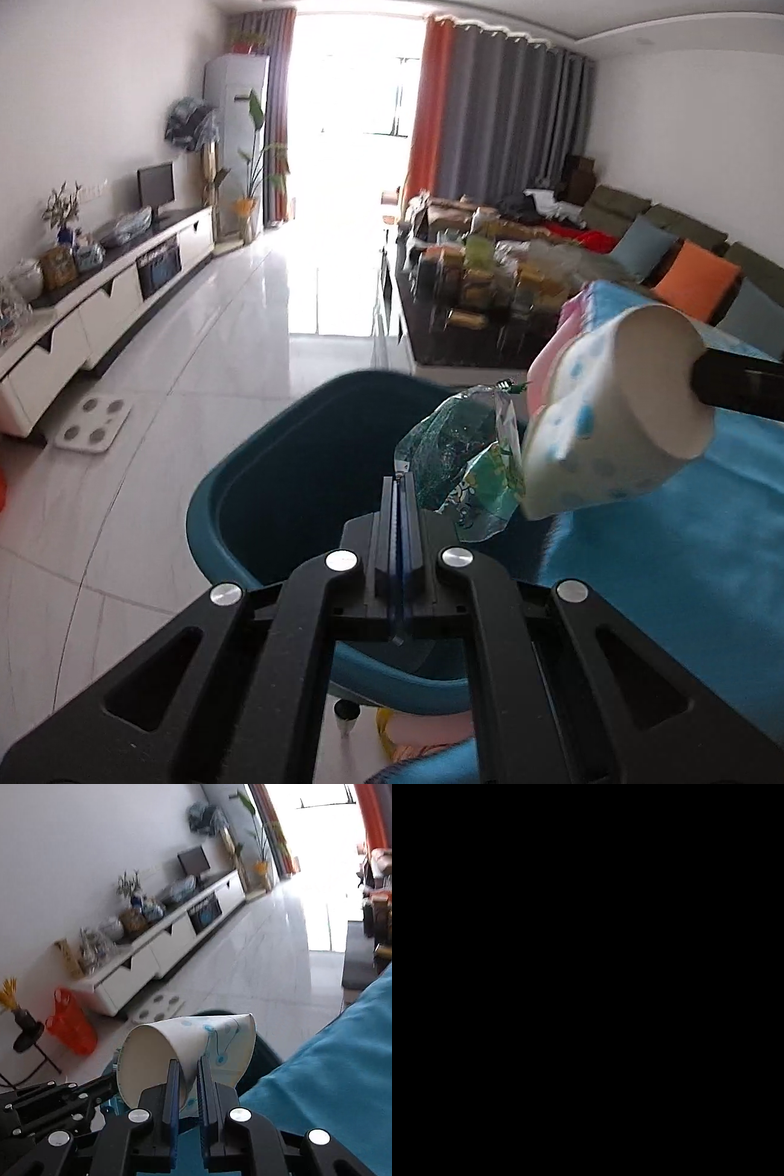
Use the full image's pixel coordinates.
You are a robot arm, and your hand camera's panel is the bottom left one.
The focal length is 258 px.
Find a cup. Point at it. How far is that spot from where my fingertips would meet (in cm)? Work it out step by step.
Where the fingertips would meet: pixel (188, 1075), depth ≈ 12.9 cm
Cup: pixel (188, 1049), depth ≈ 12.6 cm
Forward = object depth - fingertip depth = 12.6 - 12.9 = -0.3 cm
Right of the fingertips ≈ 0.0 cm
Down from the fingertips ≈ -1.4 cm
Distance = sqrt(forward^2 + right^2 + down^2) = sqrt((-0.3)^2 + 0.0^2 + (-1.4)^2) = 1.4 cm
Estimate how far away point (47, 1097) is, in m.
0.164
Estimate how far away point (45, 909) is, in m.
1.455
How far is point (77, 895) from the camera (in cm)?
161.3
